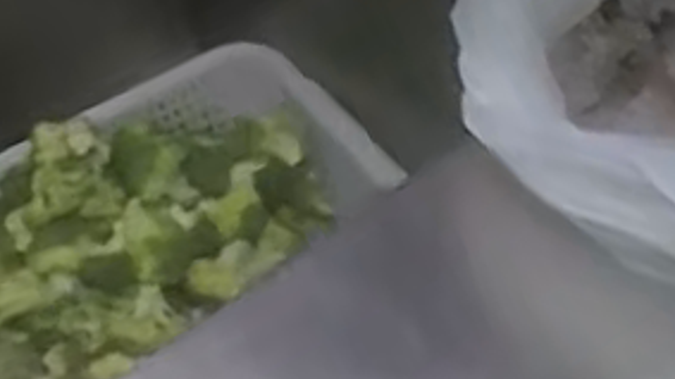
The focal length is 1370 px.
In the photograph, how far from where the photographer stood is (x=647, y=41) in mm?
788

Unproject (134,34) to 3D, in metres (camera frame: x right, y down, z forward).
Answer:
(-0.205, -0.157, 1.389)

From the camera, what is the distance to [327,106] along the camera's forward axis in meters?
1.295

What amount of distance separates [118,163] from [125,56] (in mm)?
235

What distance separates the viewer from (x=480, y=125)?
0.722 metres

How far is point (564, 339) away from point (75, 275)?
515 millimetres

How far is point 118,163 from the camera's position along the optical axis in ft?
3.937

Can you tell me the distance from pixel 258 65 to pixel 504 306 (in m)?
0.574

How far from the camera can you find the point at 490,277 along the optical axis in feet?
2.466

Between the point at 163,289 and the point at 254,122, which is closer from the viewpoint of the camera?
the point at 163,289

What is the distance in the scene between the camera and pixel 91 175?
1165 mm

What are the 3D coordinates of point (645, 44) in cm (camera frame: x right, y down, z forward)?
(17.9, -8.5, 78.7)

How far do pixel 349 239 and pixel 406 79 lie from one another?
2.337 feet

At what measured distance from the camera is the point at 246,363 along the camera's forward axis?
70.9 centimetres

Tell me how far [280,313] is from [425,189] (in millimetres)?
119

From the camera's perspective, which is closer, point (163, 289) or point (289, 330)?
point (289, 330)

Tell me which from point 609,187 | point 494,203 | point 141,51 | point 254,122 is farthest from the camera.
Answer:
point 141,51

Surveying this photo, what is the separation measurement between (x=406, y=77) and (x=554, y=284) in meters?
0.739

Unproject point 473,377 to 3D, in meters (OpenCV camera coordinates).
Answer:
(0.071, 0.098, 0.710)

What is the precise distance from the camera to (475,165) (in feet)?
2.603

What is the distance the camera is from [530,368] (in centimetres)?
71.2

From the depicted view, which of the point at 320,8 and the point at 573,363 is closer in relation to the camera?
the point at 573,363

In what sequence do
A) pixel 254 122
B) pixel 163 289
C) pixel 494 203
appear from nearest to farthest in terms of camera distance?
pixel 494 203, pixel 163 289, pixel 254 122
